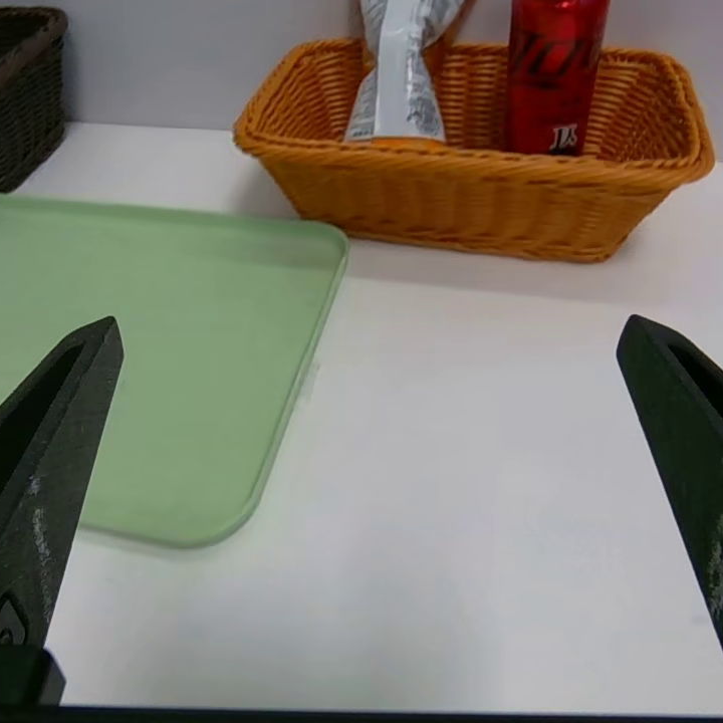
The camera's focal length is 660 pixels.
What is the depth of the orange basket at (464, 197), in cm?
38.0
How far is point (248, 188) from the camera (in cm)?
54.7
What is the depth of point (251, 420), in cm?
36.0
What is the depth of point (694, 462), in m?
0.100
